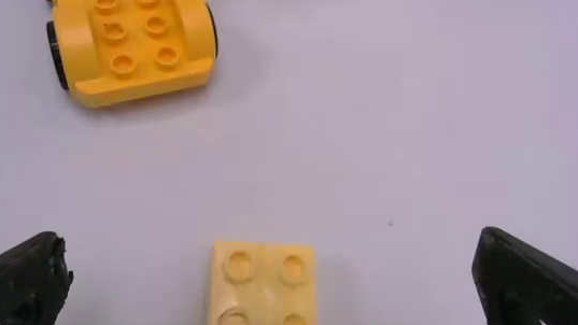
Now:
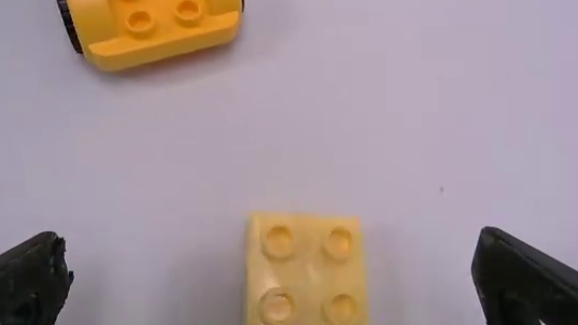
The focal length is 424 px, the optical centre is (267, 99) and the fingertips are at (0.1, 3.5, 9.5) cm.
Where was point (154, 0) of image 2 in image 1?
[137, 45]
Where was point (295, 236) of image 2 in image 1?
[253, 261]
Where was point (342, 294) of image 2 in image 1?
[293, 314]
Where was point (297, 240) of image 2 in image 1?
[255, 265]
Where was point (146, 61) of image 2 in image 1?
[127, 100]
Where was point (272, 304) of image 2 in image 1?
[230, 322]
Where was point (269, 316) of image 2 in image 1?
out of view
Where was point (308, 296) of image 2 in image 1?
[263, 316]
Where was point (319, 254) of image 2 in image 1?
[274, 278]
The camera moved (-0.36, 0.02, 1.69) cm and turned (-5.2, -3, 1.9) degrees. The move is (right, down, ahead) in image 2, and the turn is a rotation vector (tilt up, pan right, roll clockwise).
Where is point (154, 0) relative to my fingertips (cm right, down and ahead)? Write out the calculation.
Match in image 1: (137, 45)
Lens distortion: small, but the shift is too small to rely on once the turn is undone
Estimated depth ≈ 14.5 cm
Right of the camera = (x − centre x) × depth ÷ focal length = (154 − 267) × 14.5 ÷ 424 = -3.9 cm
Down from the camera = (y − centre y) × depth ÷ focal length = (0 − 99) × 14.5 ÷ 424 = -3.4 cm
Offset = (right, down, depth) − fingertips = (-3.9, -3.4, 14.5) − (0.1, 3.5, 9.5) = (-4.0, -6.9, 5.0) cm
Between the fingers? no
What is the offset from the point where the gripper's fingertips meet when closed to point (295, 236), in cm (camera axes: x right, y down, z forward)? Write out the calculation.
Match in image 1: (253, 261)
Lens distortion: small
With the camera's turn undone = (253, 261) rotated by (5.2, 3, -1.9) degrees = (280, 218)
Shift in y = 218 − 236 = -18 px
Pixels from centre = 218 − 99 = 119 px
Depth = (focal length × move down − pixels from centre × move ahead) ÷ shift = (424 × 0.02 − 119 × 1.69) ÷ (-18) = (8.48 − 201.11) ÷ (-18) = -192.63 ÷ (-18) = 10.7 cm
Right of the camera = (x − centre x) × depth ÷ focal length = (295 − 267) × 10.7 ÷ 424 = 0.7 cm
Down from the camera = (y − centre y) × depth ÷ focal length = (236 − 99) × 10.7 ÷ 424 = 3.5 cm
Offset = (right, down, depth) − fingertips = (0.7, 3.5, 10.7) − (0.1, 3.5, 9.5) = (0.6, 0.0, 1.2) cm
Between the fingers? maybe
